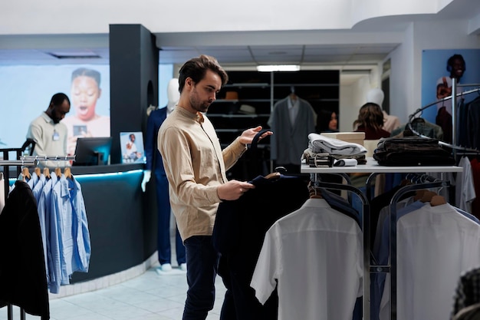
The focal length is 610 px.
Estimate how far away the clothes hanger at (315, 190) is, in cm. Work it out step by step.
Opposite edges: (312, 181), (315, 198)
Actual size: about 7.5 cm
Size in the image = sqrt((315 - 312)^2 + (198 - 181)^2) = 17 px
Depth = focal length * actual size / size in the image = 610 * 7.5 / 17 = 269.1 cm
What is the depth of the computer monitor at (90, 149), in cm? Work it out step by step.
Opposite edges: (74, 151), (110, 150)
Actual size: about 32.9 cm
Size in the image = sqrt((110 - 74)^2 + (151 - 150)^2) = 36 px
Depth = focal length * actual size / size in the image = 610 * 32.9 / 36 = 557.5 cm
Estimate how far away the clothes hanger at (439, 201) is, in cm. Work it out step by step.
Opposite edges: (429, 201), (446, 201)
Actual size: about 7.4 cm
Size in the image = 446 - 429 = 17 px
Depth = focal length * actual size / size in the image = 610 * 7.4 / 17 = 265.5 cm
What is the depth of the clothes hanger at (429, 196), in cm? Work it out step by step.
Opposite edges: (420, 194), (437, 194)
Actual size: about 7.4 cm
Size in the image = 437 - 420 = 17 px
Depth = focal length * actual size / size in the image = 610 * 7.4 / 17 = 265.5 cm
